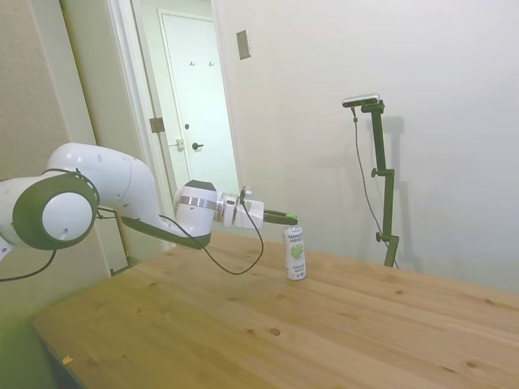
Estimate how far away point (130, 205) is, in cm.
63.7
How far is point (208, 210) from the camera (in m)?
0.808
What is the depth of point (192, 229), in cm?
78.6
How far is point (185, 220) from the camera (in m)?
0.793
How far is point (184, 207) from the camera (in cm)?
80.1
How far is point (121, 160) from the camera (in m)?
0.619
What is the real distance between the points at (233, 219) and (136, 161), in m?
0.307
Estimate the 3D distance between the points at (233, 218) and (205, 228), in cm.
8.2
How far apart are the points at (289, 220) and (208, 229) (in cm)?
23.6
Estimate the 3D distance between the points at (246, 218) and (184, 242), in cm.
16.7
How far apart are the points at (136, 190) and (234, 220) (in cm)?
29.1
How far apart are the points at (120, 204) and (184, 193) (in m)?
0.202
